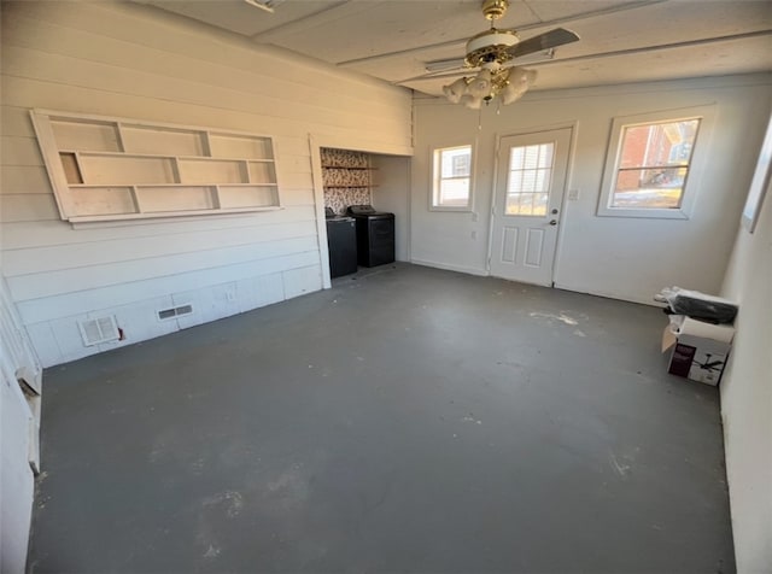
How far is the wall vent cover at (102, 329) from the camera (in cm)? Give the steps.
Edge pixels: (81, 336), (119, 328)
Real size ~ 34.3 cm
Size in the image = sqrt((119 - 81)**2 + (336 - 328)**2) = 39 px
Focal length ~ 330 px
Distance = focal length * real size / size in the image = 330 * 34.3 / 39 = 290.2 cm
